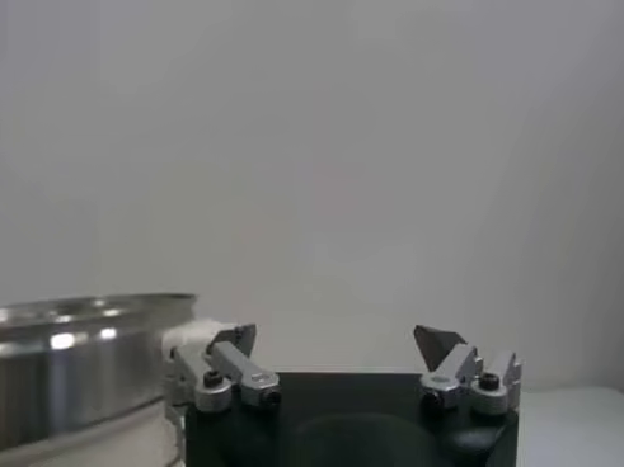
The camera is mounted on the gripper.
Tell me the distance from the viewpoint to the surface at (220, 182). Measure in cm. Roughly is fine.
About 56cm from the camera.

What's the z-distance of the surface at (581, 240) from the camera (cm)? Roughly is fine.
Approximately 60cm.

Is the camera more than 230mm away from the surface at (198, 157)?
Yes

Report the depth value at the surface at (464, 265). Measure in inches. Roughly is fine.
Somewhere near 23in.

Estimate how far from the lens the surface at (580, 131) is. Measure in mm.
I'd say 591mm.

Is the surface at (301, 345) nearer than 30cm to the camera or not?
No

